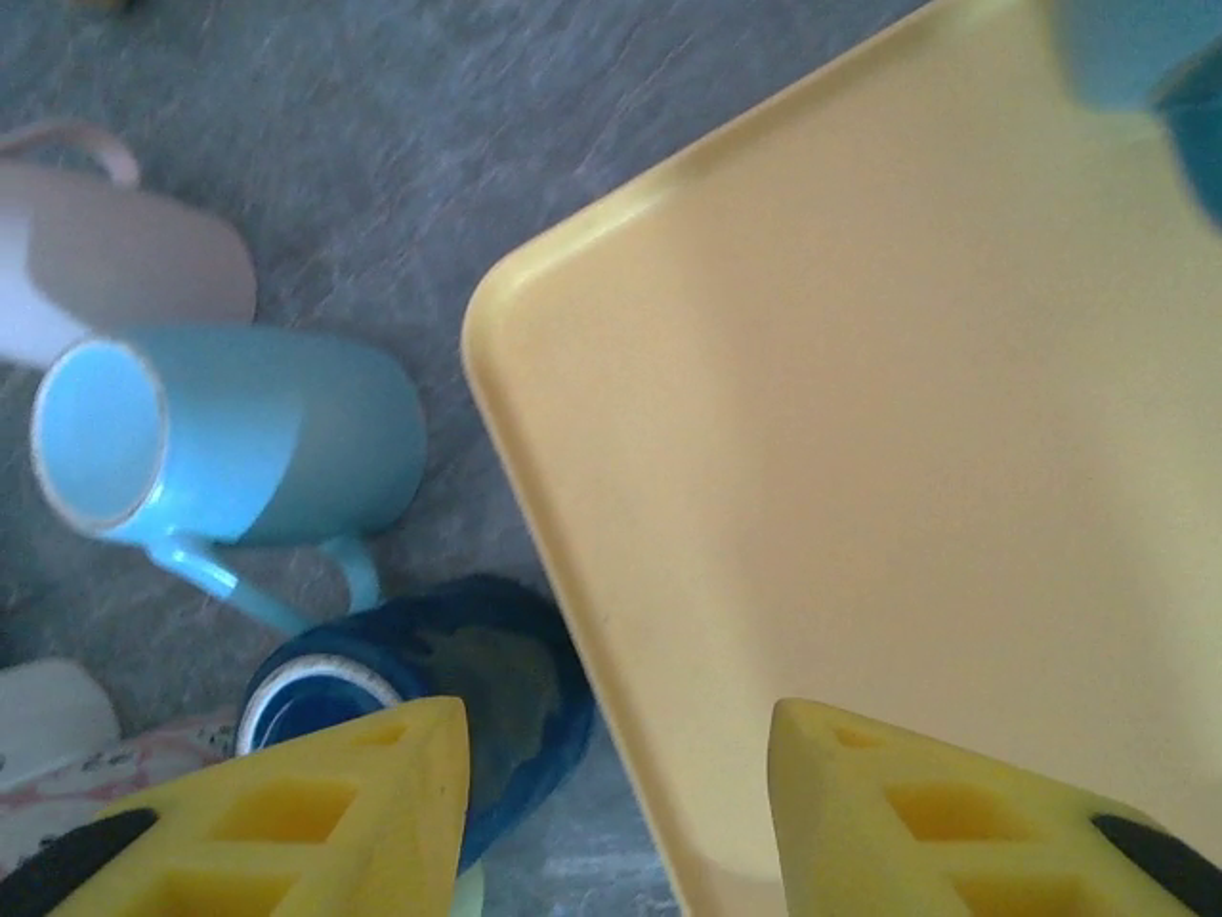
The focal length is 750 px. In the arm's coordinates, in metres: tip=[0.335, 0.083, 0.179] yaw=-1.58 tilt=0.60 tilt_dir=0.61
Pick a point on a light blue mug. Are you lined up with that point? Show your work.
Light blue mug: pixel (230, 449)
Going straight down, the gripper lands at: (804, 568)
Error right in the picture ≈ -0.152 m
Error up in the picture ≈ 0.040 m
Picture right, in the arm's axes = (cos(yaw), sin(yaw)) = (cos(-1.58), sin(-1.58)) = (-0.009, -1.000)
Picture up, in the arm's axes = (-sin(yaw), cos(yaw)) = (1.000, -0.009)
Move = error right × picture right + error up × picture up = -0.152 × (-0.009, -1.000) + 0.040 × (1.000, -0.009) = (0.041, 0.152) m
New position = tip + move = (0.335, 0.083) + (0.041, 0.152) = (0.376, 0.235) m
Length of the move = √(0.041² + 0.152²) = 0.157 m
Lined up (within 0.02 m)? 0.157 ≥ 0.02, so no
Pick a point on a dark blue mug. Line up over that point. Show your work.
Dark blue mug: pixel (505, 692)
Going straight down, the gripper lands at: (804, 568)
Error right in the picture ≈ -0.082 m
Error up in the picture ≈ -0.034 m
Picture right, in the arm's axes = (cos(yaw), sin(yaw)) = (cos(-1.58), sin(-1.58)) = (-0.009, -1.000)
Picture up, in the arm's axes = (-sin(yaw), cos(yaw)) = (1.000, -0.009)
Move = error right × picture right + error up × picture up = -0.082 × (-0.009, -1.000) + (-0.034) × (1.000, -0.009) = (-0.033, 0.082) m
New position = tip + move = (0.335, 0.083) + (-0.033, 0.082) = (0.302, 0.165) m
Length of the move = √((-0.033)² + 0.082²) = 0.088 m
Lined up already (within 0.02 m)? 0.088 ≥ 0.02, so no
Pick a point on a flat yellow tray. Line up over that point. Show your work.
Flat yellow tray: pixel (860, 421)
Going straight down, the gripper lands at: (804, 568)
Error right in the picture ≈ 0.018 m
Error up in the picture ≈ 0.048 m
Picture right, in the arm's axes = (cos(yaw), sin(yaw)) = (cos(-1.58), sin(-1.58)) = (-0.009, -1.000)
Picture up, in the arm's axes = (-sin(yaw), cos(yaw)) = (1.000, -0.009)
Move = error right × picture right + error up × picture up = 0.018 × (-0.009, -1.000) + 0.048 × (1.000, -0.009) = (0.048, -0.018) m
New position = tip + move = (0.335, 0.083) + (0.048, -0.018) = (0.383, 0.065) m
Length of the move = √(0.048² + (-0.018)²) = 0.051 m
Lined up already (within 0.02 m)? 0.051 ≥ 0.02, so no
